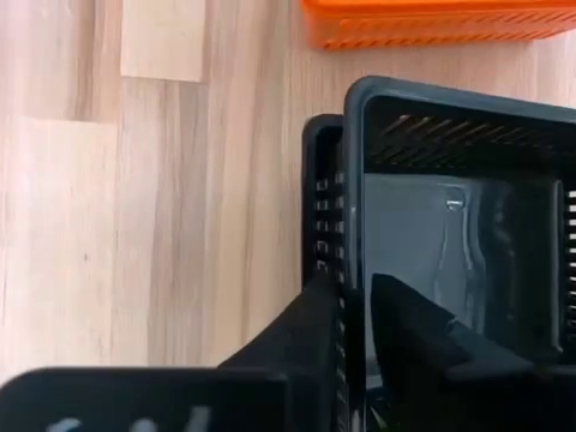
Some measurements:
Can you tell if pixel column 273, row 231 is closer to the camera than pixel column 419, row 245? No.
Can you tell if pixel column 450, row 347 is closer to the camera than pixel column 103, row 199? Yes.
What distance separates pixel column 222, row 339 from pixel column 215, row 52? A straight line from pixel column 222, row 339 to pixel column 215, row 52 would be 15.9 centimeters long.
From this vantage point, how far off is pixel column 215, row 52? The z-distance from the camera to pixel column 215, row 52 is 21.9 centimeters.
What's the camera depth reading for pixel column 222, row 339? Looking through the camera, pixel column 222, row 339 is about 21.8 centimeters away.
